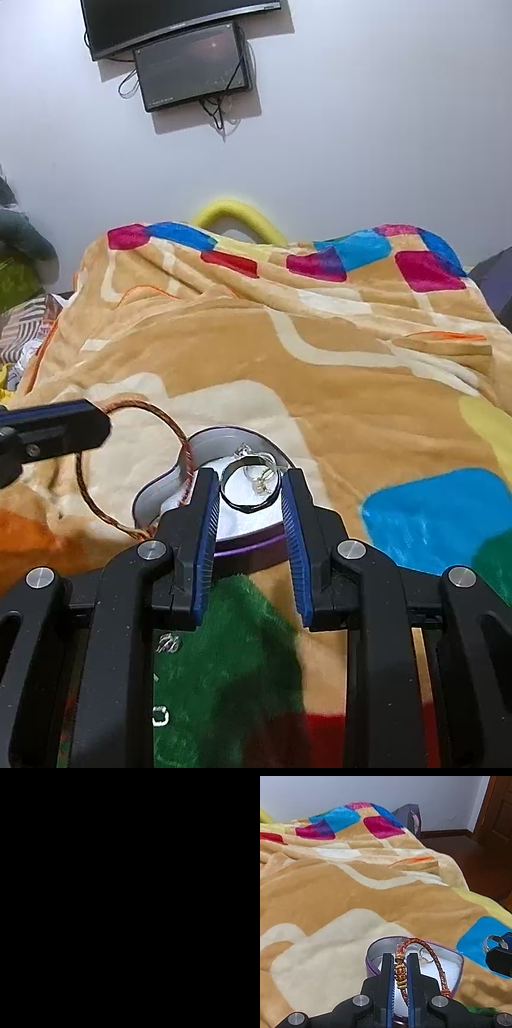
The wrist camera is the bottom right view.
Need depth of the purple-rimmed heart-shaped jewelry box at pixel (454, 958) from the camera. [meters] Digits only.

0.206

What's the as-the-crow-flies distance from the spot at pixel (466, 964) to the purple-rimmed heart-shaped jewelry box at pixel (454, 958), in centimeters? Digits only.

4.3

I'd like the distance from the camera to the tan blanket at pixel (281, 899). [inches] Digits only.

10.1

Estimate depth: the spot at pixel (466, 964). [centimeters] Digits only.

23.6

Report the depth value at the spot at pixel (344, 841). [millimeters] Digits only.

605

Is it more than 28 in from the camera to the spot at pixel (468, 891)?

Nope

